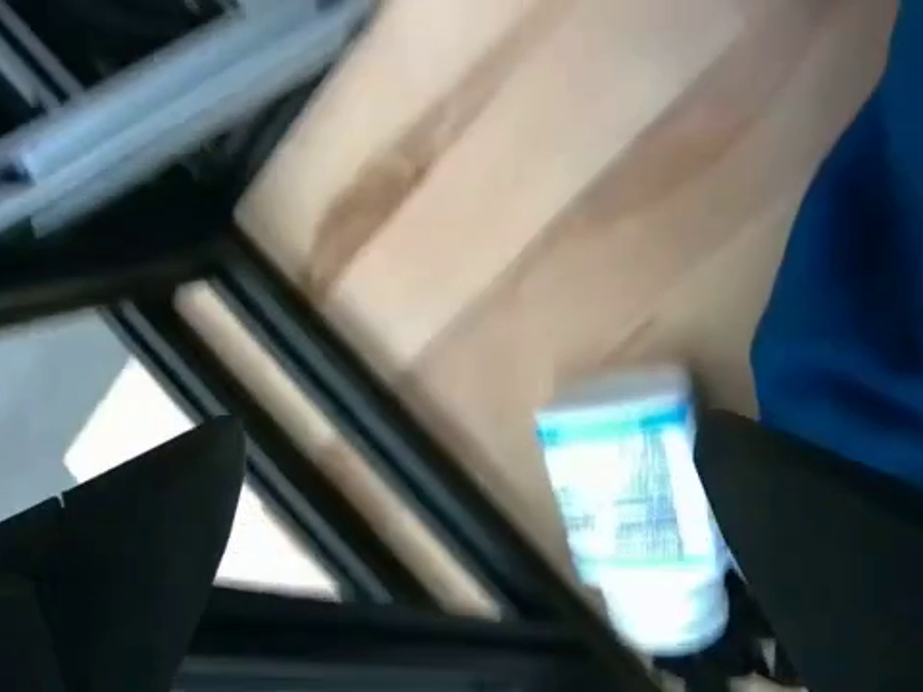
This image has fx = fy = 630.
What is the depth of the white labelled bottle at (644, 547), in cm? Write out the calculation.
True size ≈ 9.7 cm
Edge pixels: (606, 376), (669, 655)
Apparent size = √((669 − 606)² + (655 − 376)²) = 286 px
Depth = focal length × true size ÷ apparent size = 630 × 9.7 ÷ 286 = 21.4 cm
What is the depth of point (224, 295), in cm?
26.3
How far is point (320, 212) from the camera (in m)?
0.262
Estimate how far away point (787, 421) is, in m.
0.172
